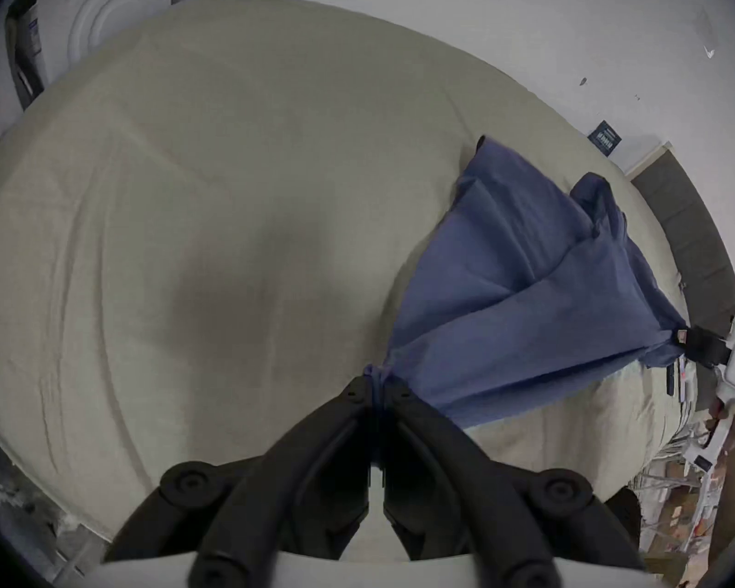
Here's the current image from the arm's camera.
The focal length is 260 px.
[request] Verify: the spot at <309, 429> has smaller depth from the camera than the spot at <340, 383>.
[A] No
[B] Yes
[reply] B
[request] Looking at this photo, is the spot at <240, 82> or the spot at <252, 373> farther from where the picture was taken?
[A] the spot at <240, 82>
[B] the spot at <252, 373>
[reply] A
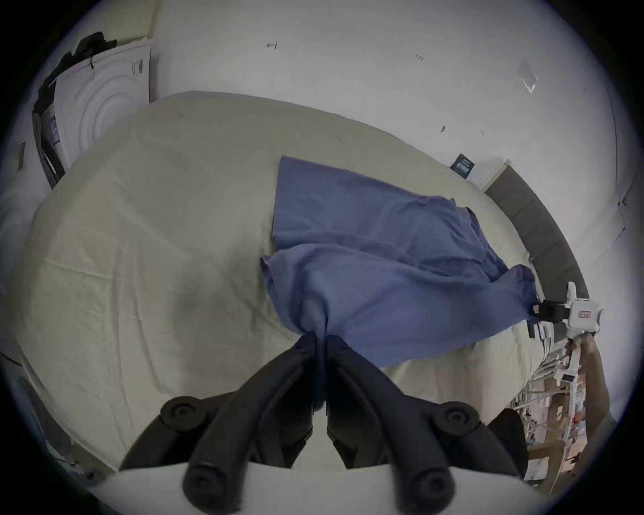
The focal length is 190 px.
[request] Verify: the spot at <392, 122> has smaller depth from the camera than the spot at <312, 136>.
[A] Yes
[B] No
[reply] B
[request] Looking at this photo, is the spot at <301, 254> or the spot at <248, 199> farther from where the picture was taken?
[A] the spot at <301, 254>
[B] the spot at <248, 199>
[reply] B
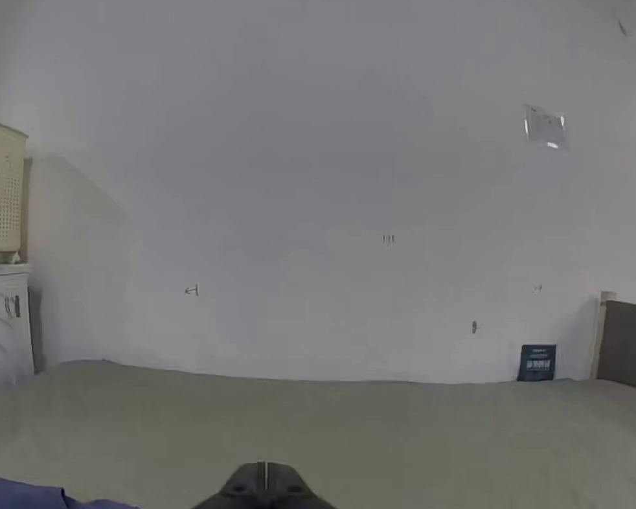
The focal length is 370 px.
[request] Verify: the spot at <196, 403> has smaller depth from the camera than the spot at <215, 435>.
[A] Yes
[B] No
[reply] B
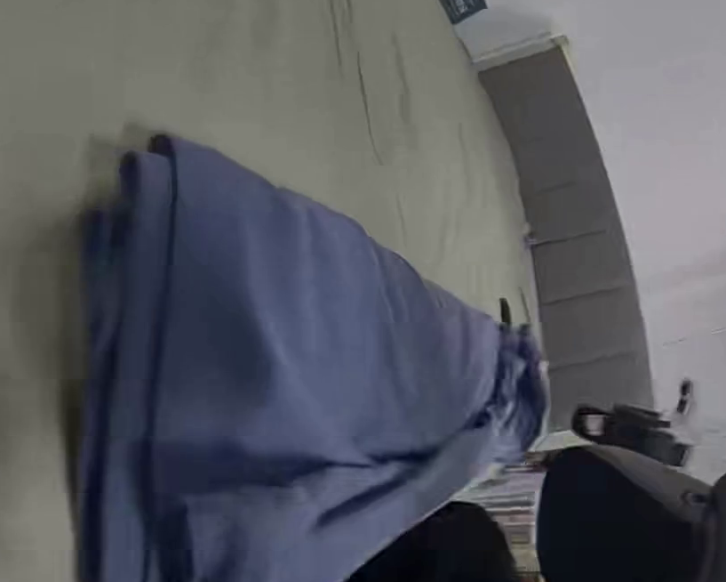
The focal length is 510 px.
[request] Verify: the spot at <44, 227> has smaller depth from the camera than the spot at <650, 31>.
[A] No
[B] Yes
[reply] B
